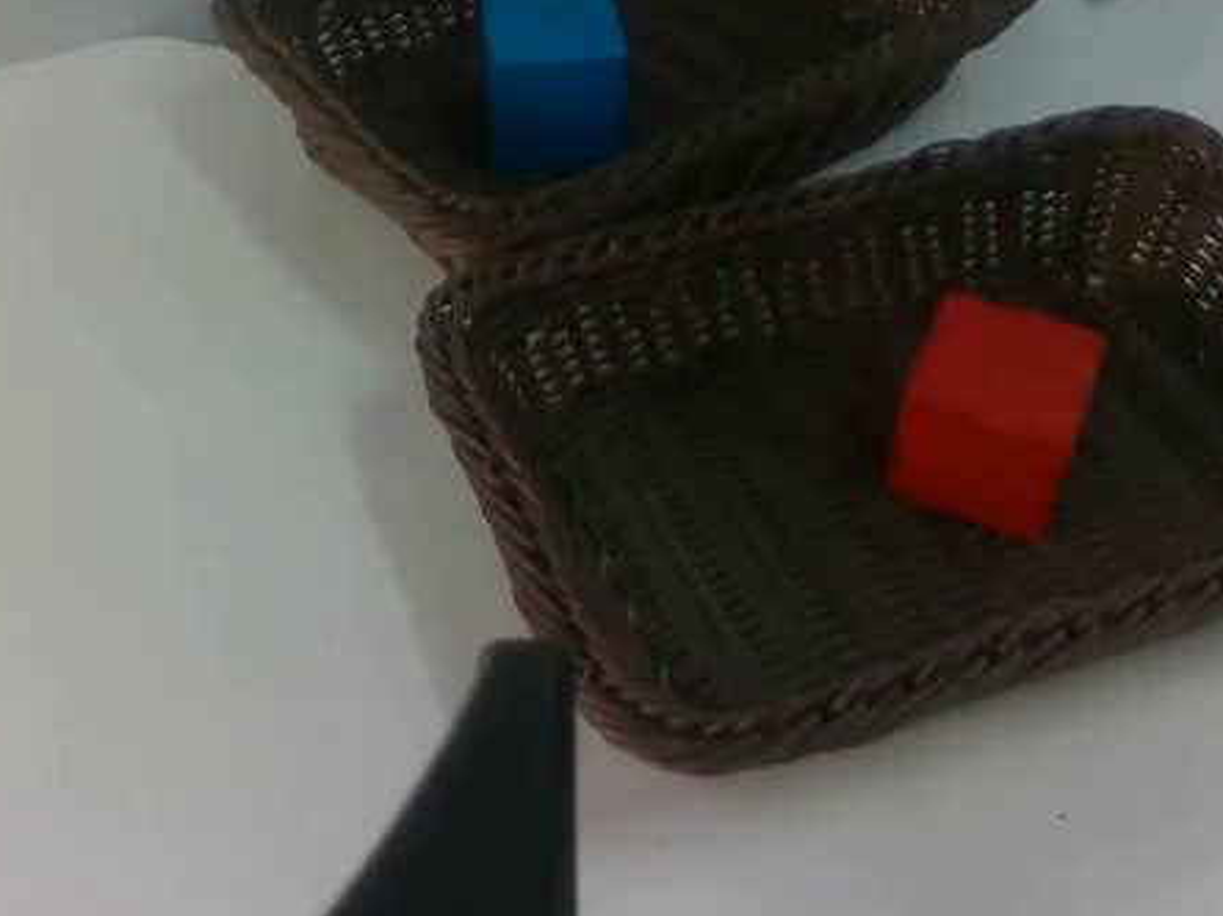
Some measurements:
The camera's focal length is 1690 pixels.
**Question:** Which direction should a lid resting on the red cube at x=997, y=413 be shifted in the image to cover the blue cube at x=554, y=73 instead, left or right?
**Answer:** left

**Question:** If the blue cube at x=554, y=73 is dragged toward the red cube at x=997, y=413, which side of the blue cube at x=554, y=73 trails, left or right?
**Answer:** left

